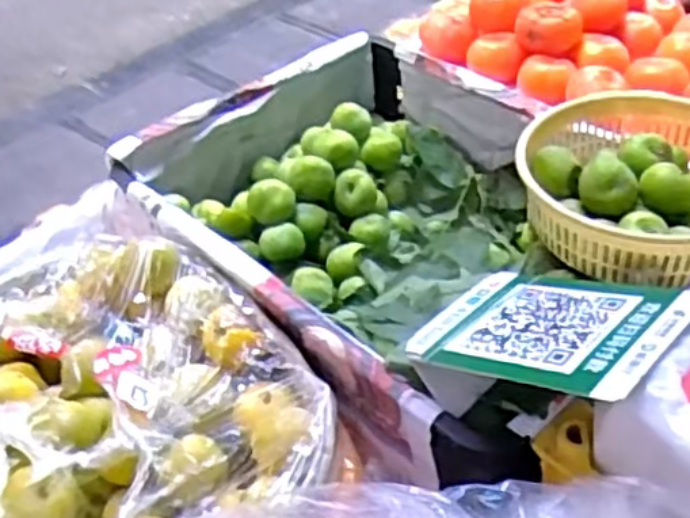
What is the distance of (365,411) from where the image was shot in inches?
24.69

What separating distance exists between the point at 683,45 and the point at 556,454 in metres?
0.554

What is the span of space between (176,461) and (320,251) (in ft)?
0.911

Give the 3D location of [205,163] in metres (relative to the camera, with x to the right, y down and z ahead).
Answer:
(-0.144, -0.099, 0.871)

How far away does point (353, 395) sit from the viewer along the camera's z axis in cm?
62.8

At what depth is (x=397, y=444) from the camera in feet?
1.998

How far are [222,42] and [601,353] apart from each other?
1749mm

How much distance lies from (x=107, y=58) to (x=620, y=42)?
180.6 centimetres

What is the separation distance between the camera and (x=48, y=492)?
1.936 ft

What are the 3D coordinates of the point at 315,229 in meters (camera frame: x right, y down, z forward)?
(-0.028, -0.027, 0.792)

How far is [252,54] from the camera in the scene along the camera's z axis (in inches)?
79.07

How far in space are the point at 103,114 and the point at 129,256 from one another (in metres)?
1.268

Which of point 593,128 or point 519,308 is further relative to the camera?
point 593,128

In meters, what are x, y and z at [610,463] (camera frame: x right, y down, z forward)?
(0.160, 0.123, 0.500)

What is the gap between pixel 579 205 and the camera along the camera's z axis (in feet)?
2.111

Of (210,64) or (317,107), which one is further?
(210,64)

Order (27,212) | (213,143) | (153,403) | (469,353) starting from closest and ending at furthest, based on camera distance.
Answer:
(469,353)
(153,403)
(213,143)
(27,212)

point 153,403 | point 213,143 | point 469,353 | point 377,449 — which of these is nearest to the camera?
point 469,353

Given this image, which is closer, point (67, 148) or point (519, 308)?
point (519, 308)

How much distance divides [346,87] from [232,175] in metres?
0.172

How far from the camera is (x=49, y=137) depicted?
5.832 ft

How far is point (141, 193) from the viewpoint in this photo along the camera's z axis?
30.17 inches

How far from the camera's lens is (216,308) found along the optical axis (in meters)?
0.667
